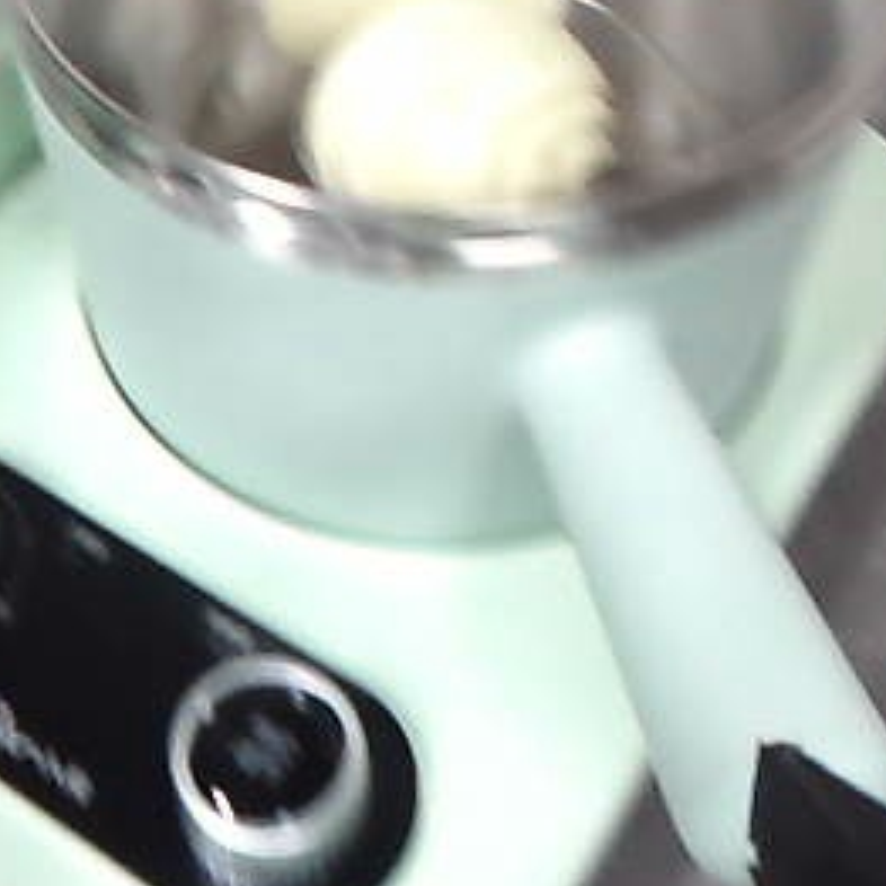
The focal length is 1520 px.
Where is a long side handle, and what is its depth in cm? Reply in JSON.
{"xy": [735, 667], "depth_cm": 20.8}
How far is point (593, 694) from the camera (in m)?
0.28
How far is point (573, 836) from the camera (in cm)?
26.3
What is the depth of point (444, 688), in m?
0.28
